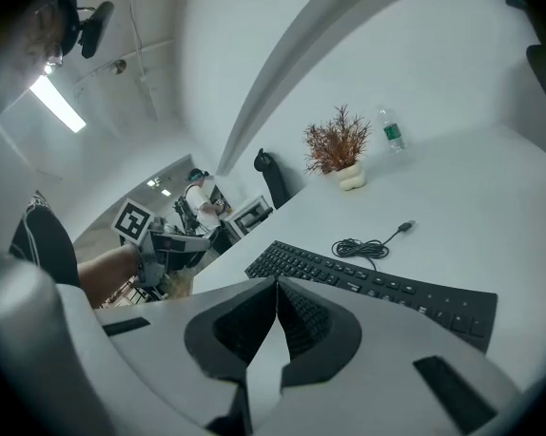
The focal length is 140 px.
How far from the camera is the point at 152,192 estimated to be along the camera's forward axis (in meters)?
3.166

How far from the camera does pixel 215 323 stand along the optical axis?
0.183 ft

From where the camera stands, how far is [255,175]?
1.752 m

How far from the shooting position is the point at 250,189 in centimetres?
215.6

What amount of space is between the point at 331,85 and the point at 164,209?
428.1 cm

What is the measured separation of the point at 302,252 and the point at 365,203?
21.3 cm

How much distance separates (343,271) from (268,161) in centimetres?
116.5

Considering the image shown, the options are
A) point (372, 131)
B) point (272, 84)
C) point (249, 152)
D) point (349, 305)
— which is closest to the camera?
point (349, 305)

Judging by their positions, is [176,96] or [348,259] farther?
[176,96]

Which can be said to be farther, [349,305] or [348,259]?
[348,259]

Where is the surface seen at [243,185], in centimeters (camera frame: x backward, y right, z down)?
(-230.5, -49.5, -52.9)

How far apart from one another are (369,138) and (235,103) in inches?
39.06

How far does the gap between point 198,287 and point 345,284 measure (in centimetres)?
51.5

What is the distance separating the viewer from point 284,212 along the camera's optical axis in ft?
2.199

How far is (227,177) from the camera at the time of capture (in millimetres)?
2637

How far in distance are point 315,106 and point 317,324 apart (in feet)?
3.082

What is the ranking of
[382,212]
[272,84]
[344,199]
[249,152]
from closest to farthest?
[382,212]
[344,199]
[272,84]
[249,152]

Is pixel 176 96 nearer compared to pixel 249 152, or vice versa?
pixel 249 152

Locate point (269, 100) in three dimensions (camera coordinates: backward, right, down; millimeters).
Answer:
(-856, -32, -851)

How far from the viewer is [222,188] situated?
2.890 meters

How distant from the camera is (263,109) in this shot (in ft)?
3.137

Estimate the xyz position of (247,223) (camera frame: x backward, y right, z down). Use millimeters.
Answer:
(-1023, -181, 42)

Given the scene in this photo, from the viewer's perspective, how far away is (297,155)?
1.024m
